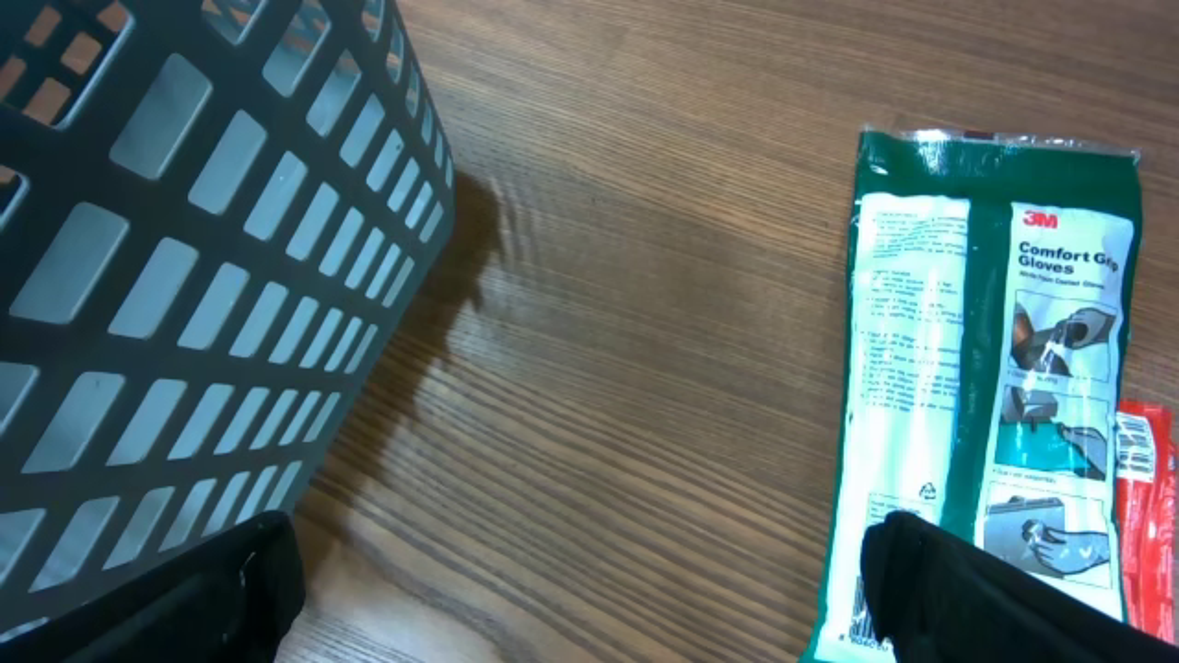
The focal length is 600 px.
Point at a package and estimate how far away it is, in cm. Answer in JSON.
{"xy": [997, 229], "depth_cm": 30.0}
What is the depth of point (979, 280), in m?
0.295
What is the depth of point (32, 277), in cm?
11.8
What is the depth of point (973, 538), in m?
0.277
